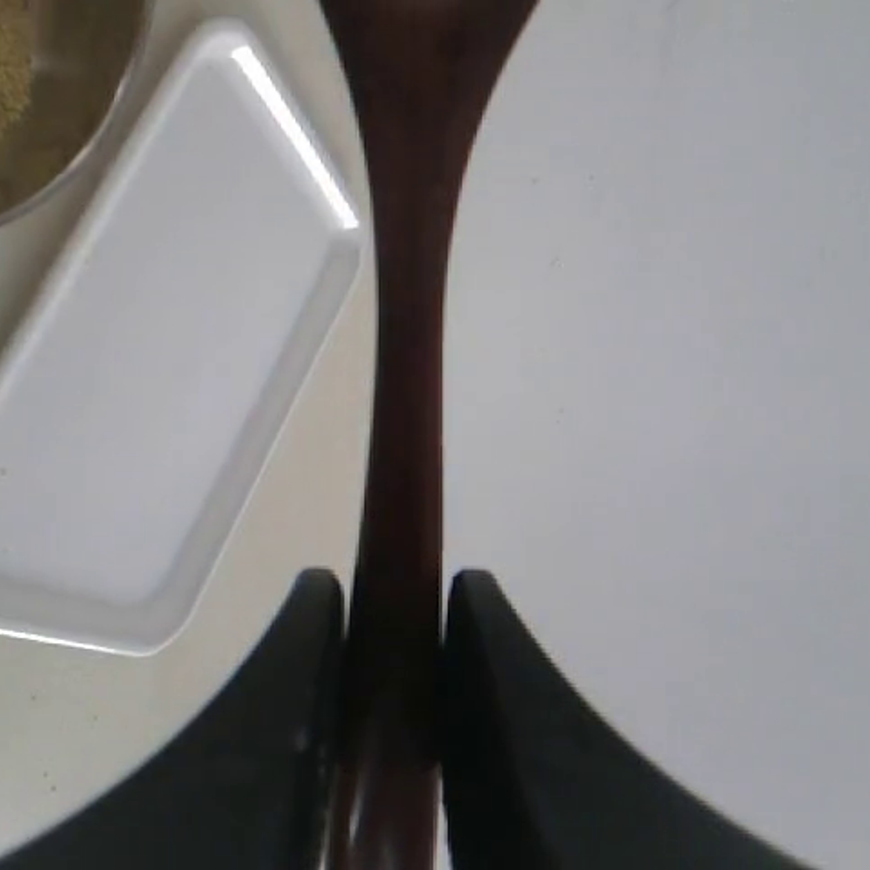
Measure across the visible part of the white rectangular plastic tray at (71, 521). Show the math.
Actual size: about 25.8 cm
Edges: (10, 634), (304, 123)
Apparent size = sqrt((304 - 10)^2 + (634 - 123)^2) = 590 px
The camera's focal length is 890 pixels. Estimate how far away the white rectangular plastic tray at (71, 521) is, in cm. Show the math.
Depth = focal length * actual size / apparent size = 890 * 25.8 / 590 = 38.9 cm
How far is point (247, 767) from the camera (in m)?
0.072
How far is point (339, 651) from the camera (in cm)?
9.7
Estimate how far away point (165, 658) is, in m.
0.474
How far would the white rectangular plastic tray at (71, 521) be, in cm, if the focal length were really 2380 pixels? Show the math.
Depth = focal length * actual size / apparent size = 2380 * 25.8 / 590 = 104.1 cm
